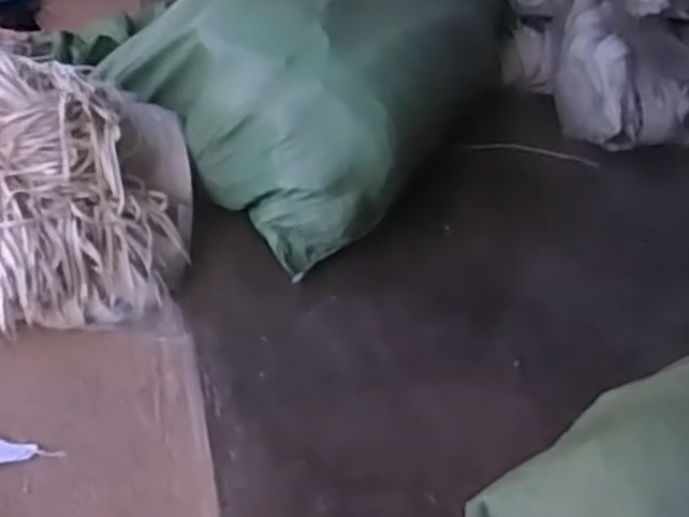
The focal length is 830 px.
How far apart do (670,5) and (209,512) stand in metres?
1.93

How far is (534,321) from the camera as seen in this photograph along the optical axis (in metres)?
1.62

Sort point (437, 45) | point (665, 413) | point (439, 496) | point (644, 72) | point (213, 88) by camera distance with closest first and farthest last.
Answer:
1. point (665, 413)
2. point (439, 496)
3. point (213, 88)
4. point (437, 45)
5. point (644, 72)

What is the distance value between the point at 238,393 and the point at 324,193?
1.282ft

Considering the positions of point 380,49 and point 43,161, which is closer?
point 43,161

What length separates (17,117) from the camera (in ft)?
4.11

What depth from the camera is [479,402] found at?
132.7 cm

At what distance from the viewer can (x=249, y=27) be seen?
1377mm

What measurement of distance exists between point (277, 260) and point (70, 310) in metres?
0.37

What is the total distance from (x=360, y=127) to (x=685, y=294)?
0.76 meters

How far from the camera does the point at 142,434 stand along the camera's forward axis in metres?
1.18

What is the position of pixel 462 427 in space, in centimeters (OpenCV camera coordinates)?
(18.6, 26.8, 131.7)

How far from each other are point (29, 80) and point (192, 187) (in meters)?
0.32

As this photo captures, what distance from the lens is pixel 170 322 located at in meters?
1.35

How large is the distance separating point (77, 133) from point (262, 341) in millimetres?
445

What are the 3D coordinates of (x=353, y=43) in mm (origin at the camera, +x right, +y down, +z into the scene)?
(15, -378, 1455)

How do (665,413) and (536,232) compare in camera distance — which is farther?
(536,232)

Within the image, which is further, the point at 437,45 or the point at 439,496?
the point at 437,45

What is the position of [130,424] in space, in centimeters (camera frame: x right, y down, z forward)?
(-31.2, 24.1, 119.2)

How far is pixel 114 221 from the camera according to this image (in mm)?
1334

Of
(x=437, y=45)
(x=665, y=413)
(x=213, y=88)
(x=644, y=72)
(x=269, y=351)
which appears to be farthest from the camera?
(x=644, y=72)

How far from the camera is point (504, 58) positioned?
2271mm

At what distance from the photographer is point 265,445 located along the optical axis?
3.826 ft
